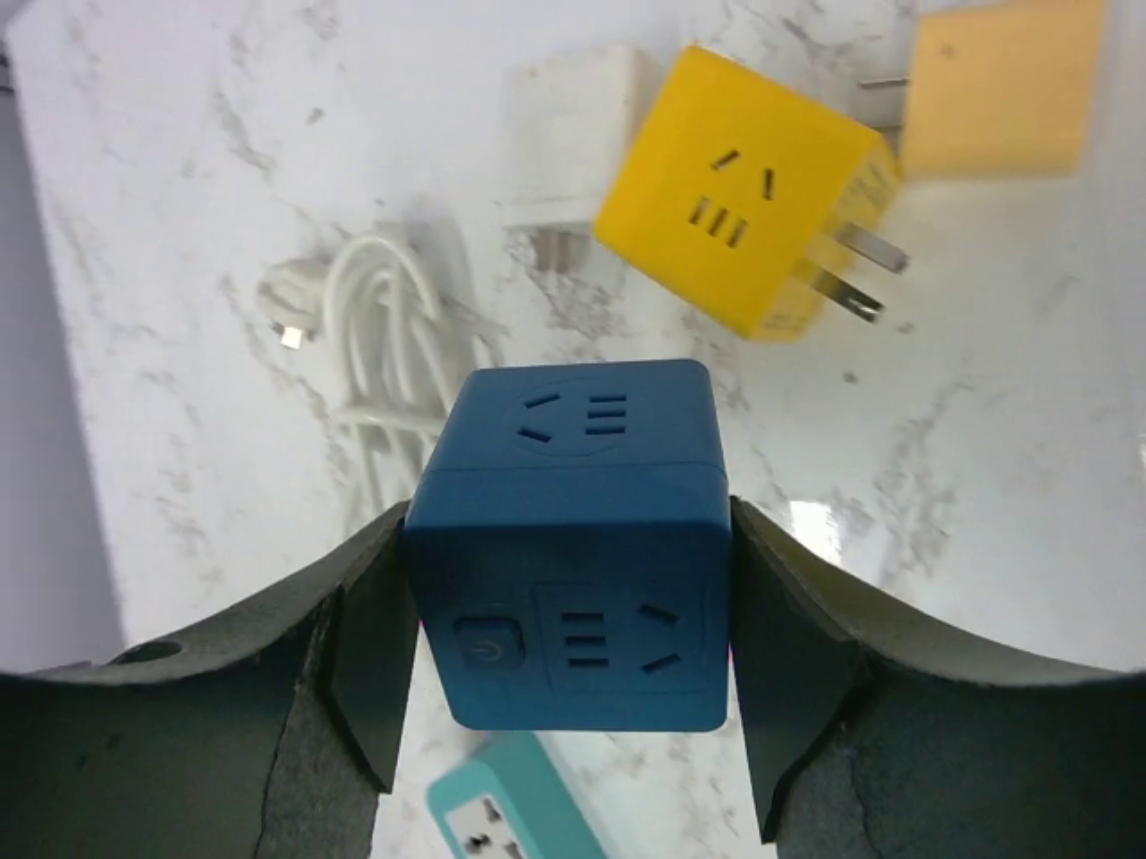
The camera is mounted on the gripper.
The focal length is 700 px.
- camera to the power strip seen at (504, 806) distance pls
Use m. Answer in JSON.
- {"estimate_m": 0.288}
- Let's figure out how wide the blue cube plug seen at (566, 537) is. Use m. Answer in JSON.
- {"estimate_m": 0.056}
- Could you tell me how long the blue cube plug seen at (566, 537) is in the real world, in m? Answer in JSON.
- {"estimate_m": 0.079}
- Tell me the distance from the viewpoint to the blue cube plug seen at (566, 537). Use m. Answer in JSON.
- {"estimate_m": 0.120}
